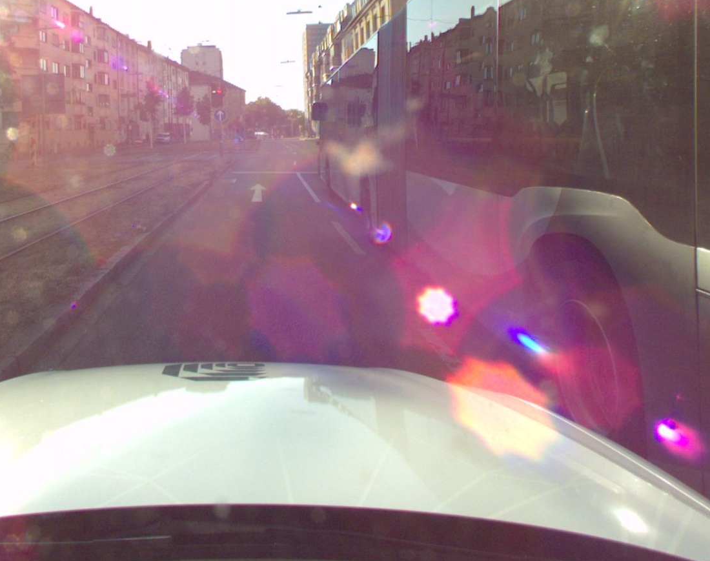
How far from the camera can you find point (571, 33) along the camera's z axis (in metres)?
6.68

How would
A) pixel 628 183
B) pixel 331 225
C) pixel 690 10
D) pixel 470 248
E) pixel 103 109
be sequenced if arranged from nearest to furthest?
pixel 690 10
pixel 628 183
pixel 470 248
pixel 331 225
pixel 103 109

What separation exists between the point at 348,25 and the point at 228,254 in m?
60.6

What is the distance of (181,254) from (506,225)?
4976 millimetres

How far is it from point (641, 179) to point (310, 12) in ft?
119

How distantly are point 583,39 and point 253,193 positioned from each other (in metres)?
10.3

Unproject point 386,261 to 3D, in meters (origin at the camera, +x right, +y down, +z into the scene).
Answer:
(0.32, -0.24, 7.72)

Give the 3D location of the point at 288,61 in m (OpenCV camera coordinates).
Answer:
(-6.31, -20.94, 59.48)

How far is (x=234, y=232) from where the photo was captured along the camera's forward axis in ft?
30.7

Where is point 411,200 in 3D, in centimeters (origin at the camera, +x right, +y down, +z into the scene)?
(49, -75, 611)

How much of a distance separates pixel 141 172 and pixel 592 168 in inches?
904

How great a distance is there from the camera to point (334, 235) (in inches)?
374

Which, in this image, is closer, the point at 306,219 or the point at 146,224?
the point at 146,224

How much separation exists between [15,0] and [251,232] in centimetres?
4933

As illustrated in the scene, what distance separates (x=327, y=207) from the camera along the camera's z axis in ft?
42.1

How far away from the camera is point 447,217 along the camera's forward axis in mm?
5099

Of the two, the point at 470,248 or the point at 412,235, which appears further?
the point at 412,235

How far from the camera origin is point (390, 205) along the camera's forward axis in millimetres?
7163

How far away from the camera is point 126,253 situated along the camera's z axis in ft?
23.0

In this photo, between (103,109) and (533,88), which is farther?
(103,109)

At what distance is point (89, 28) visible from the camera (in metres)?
64.1

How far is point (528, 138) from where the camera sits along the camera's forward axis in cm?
395

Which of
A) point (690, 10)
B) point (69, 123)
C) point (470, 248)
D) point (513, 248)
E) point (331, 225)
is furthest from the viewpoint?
point (69, 123)
